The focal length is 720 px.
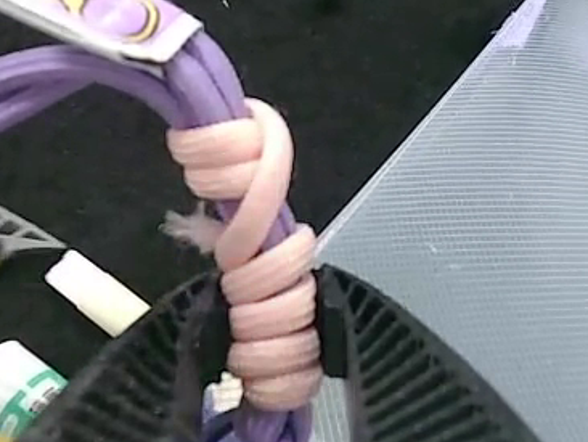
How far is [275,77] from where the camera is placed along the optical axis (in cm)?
25.1

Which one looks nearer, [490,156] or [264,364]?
[264,364]

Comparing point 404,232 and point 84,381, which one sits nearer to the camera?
point 84,381

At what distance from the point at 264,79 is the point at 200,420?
0.536 feet

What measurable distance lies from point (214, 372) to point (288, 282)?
0.019 m

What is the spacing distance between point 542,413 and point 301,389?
11.9 cm

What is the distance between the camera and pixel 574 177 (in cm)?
25.1

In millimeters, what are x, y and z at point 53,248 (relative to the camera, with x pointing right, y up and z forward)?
(-72, -8, 223)

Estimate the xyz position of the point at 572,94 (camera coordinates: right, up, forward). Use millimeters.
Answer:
(106, 48, 269)

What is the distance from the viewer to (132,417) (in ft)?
0.307

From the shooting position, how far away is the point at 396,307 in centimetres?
10.9

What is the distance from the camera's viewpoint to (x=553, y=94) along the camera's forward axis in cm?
26.7

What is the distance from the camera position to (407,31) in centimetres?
26.7

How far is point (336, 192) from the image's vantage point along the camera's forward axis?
0.771 ft

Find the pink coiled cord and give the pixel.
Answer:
(253, 240)

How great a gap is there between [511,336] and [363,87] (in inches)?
3.90

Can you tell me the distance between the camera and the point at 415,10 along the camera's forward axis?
0.272 metres
